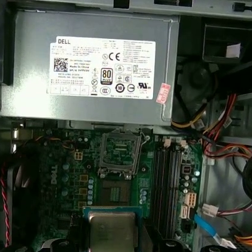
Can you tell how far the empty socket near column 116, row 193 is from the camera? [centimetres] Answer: Estimated at 33.1 centimetres.
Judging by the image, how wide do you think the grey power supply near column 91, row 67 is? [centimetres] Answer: I'd say 7.8 centimetres.
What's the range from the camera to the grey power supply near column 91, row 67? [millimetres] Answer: 177 millimetres, roughly.
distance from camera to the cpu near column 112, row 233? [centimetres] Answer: 15.6 centimetres, roughly.
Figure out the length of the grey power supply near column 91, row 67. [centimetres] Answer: I'd guess 11.8 centimetres.
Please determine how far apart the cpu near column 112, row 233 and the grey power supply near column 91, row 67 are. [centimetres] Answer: 11.8 centimetres or so.
